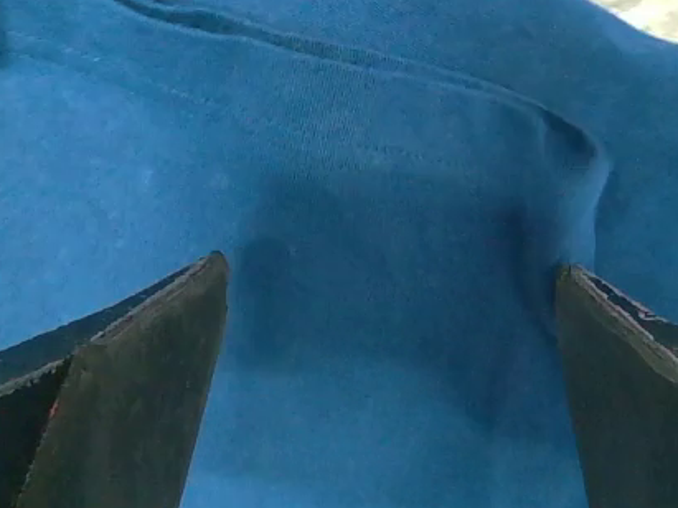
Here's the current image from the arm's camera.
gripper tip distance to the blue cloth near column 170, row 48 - 7 centimetres.
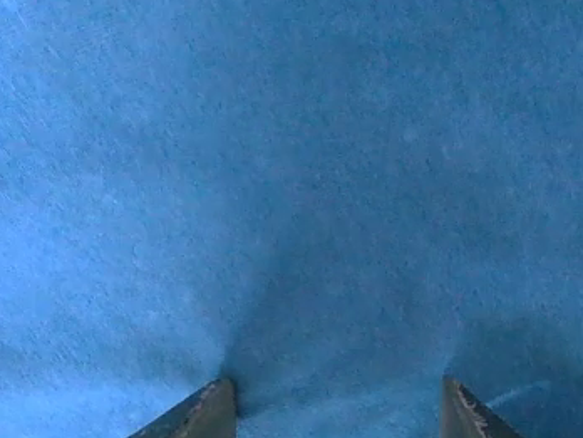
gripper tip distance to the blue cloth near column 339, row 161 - 6 centimetres.
